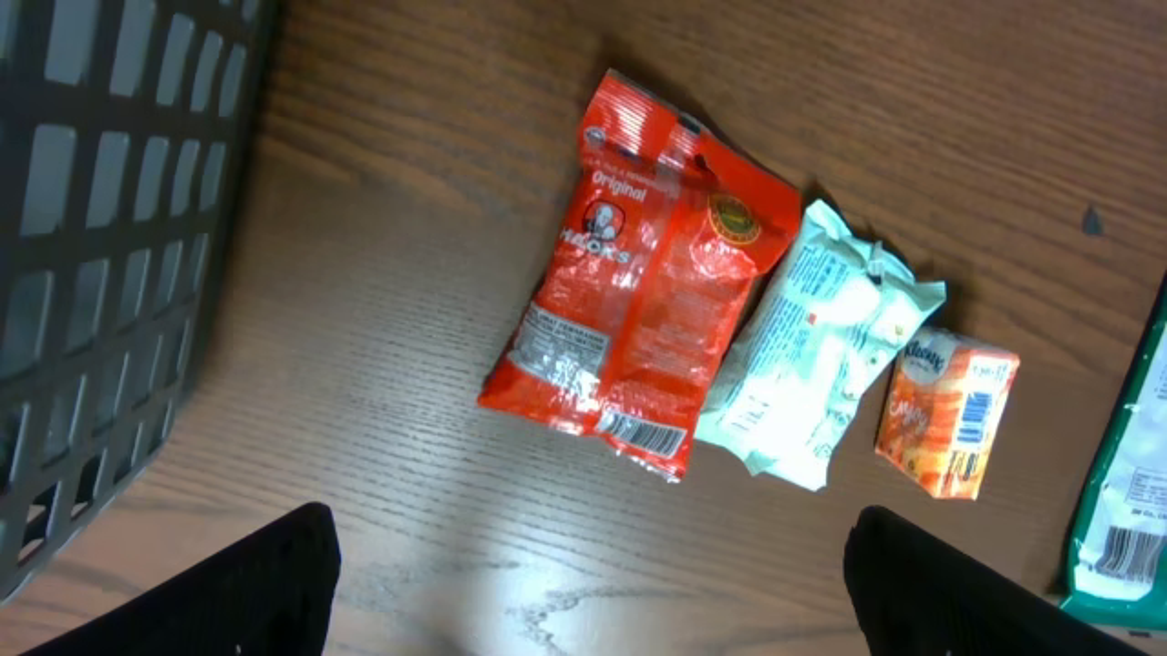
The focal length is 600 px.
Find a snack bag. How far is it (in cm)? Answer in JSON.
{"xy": [682, 217], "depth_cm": 25.8}
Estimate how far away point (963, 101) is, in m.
0.290
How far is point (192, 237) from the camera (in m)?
0.223
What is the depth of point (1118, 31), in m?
0.289
